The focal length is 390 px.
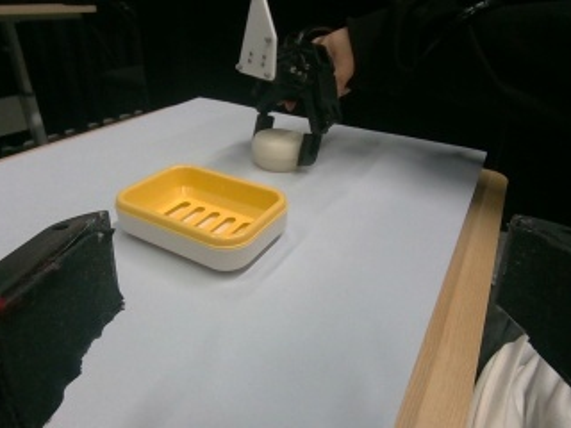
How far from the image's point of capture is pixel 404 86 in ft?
1.455

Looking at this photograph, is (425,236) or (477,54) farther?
(477,54)

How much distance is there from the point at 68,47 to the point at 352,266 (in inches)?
83.49

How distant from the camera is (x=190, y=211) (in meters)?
0.355

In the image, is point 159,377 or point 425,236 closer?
point 159,377

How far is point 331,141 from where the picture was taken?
0.564m

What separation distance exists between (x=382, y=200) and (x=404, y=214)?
3.3 centimetres

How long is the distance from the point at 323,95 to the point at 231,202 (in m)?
0.154

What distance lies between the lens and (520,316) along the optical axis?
8.7 cm

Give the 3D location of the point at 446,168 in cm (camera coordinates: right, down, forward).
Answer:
(20.2, -5.7, 49.3)

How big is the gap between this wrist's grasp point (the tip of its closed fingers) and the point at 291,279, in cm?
18.6

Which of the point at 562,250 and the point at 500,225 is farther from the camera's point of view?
the point at 500,225

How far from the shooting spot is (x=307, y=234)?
350mm

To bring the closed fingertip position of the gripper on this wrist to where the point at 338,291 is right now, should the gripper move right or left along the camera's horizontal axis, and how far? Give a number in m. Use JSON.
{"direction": "right", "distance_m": 0.033}

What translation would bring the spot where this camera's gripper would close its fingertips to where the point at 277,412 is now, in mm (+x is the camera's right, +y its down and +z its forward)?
(-9, 96, 88)

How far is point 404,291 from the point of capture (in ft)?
0.946

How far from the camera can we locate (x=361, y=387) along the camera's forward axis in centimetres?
21.7

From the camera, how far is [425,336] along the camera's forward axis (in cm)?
25.4

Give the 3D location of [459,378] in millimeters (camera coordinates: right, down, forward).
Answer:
(109, 104, 246)

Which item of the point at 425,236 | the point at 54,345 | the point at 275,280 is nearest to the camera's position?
the point at 54,345

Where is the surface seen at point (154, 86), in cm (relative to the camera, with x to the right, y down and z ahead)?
(-43.3, -42.0, 125.6)

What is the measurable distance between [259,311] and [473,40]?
1.088 ft

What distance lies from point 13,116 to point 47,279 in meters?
1.857

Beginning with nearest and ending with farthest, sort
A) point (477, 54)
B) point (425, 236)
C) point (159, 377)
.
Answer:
point (159, 377) → point (425, 236) → point (477, 54)

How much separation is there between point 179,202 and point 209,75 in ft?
2.562

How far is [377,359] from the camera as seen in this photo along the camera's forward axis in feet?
0.769

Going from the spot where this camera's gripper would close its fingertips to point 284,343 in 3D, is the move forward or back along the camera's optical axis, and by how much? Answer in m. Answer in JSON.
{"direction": "forward", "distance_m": 0.127}
